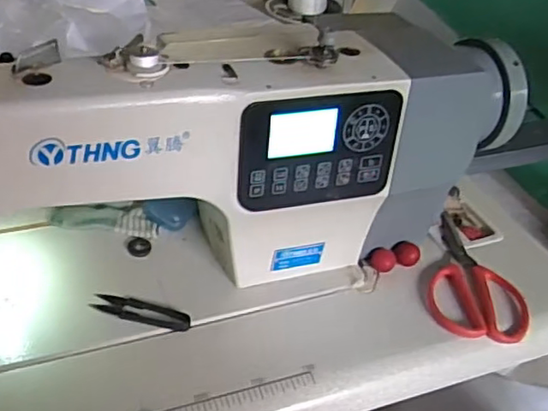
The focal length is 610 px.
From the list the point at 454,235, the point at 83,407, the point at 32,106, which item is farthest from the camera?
the point at 454,235

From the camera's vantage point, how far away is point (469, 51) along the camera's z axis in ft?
2.14

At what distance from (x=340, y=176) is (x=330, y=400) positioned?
7.91 inches

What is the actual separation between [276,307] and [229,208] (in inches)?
5.09

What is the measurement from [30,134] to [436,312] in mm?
429

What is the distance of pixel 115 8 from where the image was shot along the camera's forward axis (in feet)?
6.55

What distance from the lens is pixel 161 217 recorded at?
0.67 m

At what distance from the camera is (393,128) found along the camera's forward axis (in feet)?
1.83

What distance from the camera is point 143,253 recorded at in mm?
645

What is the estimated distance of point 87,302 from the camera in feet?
1.90

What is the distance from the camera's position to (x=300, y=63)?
52.3 centimetres

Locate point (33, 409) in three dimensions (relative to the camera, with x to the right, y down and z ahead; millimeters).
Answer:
(-197, 168, 485)

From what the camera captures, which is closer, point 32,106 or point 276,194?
point 32,106

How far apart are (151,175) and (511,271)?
534 millimetres

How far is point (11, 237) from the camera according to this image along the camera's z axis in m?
0.62

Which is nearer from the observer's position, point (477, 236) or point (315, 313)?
point (315, 313)

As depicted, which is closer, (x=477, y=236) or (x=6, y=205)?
(x=6, y=205)

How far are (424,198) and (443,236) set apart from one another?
93 mm

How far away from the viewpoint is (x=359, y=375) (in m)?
0.56

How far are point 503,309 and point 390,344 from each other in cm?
14.1

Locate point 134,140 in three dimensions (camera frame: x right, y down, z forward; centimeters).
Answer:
(-10.9, -5.1, 47.0)

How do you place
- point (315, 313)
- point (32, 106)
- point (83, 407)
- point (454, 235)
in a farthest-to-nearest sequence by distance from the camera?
point (454, 235), point (315, 313), point (83, 407), point (32, 106)

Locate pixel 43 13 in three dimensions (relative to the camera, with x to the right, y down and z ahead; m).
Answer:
(-0.560, -0.468, 1.435)
